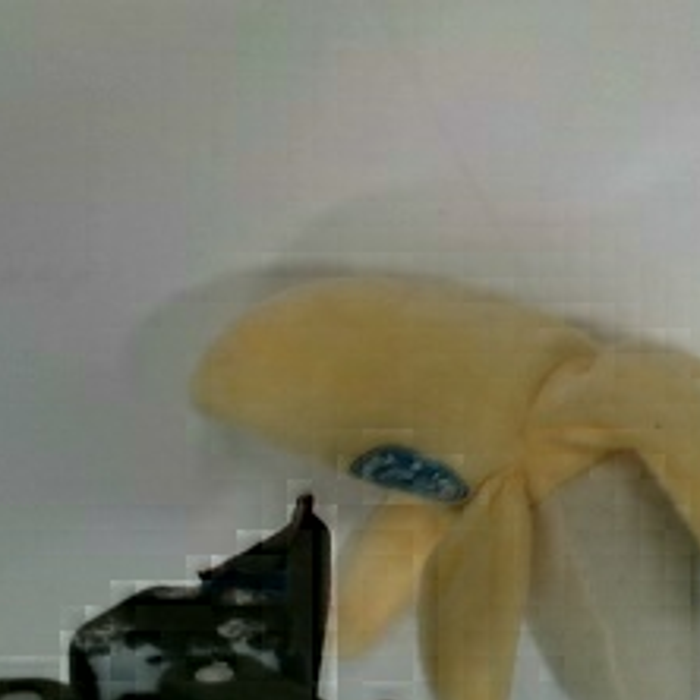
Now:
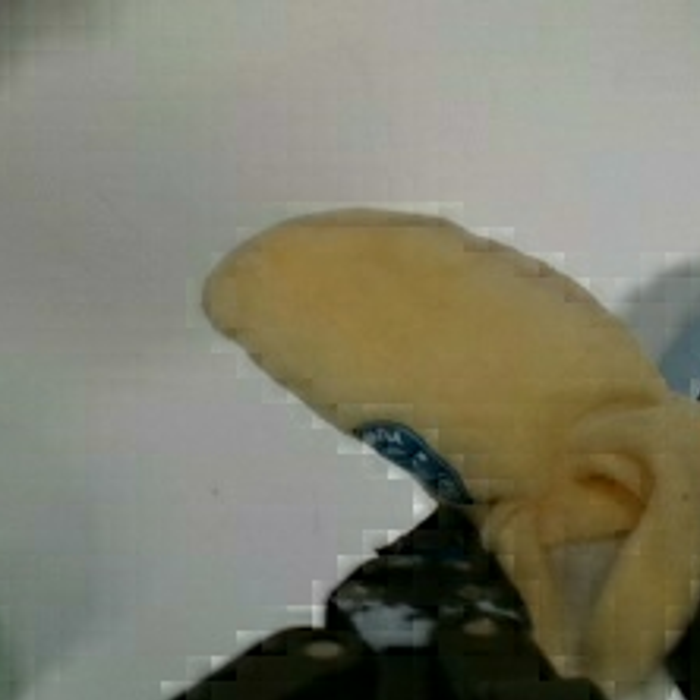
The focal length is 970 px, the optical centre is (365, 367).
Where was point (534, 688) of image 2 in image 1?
on the gripper
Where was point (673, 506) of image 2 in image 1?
moved
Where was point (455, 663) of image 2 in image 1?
on the gripper
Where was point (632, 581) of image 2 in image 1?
moved
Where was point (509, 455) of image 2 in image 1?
moved
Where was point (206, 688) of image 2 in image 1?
on the gripper
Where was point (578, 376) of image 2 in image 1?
moved
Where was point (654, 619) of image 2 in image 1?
moved
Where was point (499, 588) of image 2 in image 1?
on the gripper
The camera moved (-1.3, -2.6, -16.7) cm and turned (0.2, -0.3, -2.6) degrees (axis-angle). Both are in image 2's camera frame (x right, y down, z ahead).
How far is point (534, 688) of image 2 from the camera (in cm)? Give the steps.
Same point in image 1: it moves with the camera, so can't triangulate
Estimated depth ≈ 9.1 cm
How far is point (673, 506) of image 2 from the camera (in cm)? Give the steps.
Same point in image 1: it moved, so can't triangulate
Estimated depth ≈ 15.5 cm
